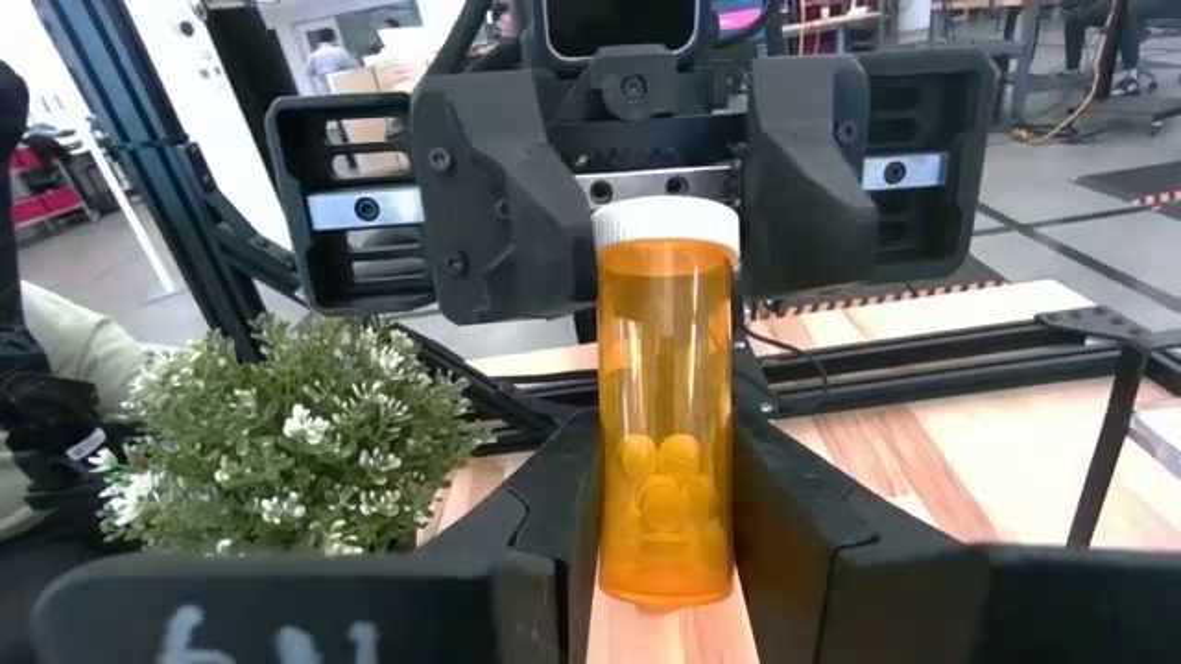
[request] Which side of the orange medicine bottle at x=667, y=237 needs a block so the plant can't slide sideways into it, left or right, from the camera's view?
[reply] left
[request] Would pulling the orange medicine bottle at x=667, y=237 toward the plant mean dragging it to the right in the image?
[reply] no
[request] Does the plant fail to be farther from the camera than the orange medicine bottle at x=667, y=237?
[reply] no
